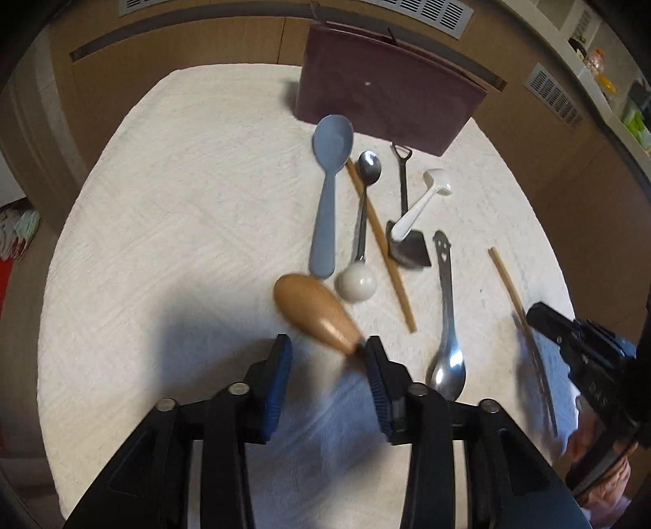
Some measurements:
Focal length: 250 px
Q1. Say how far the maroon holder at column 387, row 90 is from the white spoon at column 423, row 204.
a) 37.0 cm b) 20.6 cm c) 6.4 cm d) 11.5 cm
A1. d)

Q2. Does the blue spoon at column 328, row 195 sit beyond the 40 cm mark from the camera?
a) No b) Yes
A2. a)

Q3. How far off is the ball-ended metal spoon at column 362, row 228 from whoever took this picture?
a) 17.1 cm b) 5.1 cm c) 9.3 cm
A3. a)

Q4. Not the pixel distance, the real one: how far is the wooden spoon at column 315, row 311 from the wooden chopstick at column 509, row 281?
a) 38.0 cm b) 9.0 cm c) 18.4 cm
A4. c)

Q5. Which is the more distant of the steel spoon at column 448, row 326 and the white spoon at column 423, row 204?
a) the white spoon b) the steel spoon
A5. a)

